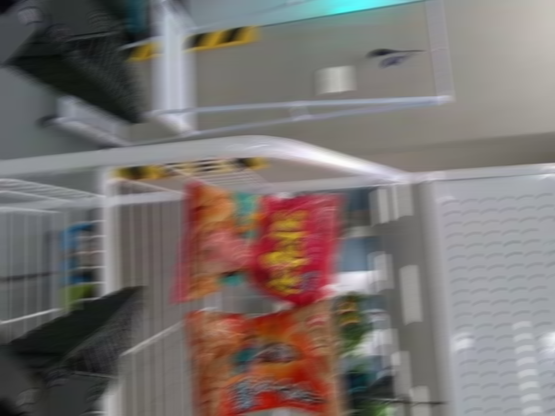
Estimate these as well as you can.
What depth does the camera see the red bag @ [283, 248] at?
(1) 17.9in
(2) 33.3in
1
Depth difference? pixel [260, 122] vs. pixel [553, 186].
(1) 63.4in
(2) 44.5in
2
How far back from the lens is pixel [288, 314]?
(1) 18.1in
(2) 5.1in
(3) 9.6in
1
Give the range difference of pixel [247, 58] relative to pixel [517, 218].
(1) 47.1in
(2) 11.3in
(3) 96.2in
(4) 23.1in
1
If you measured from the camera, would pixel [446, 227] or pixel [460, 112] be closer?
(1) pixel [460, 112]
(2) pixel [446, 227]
2
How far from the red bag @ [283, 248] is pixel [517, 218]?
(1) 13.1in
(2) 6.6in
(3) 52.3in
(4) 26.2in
1
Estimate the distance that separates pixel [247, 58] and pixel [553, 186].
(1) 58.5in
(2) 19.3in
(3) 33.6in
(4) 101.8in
1
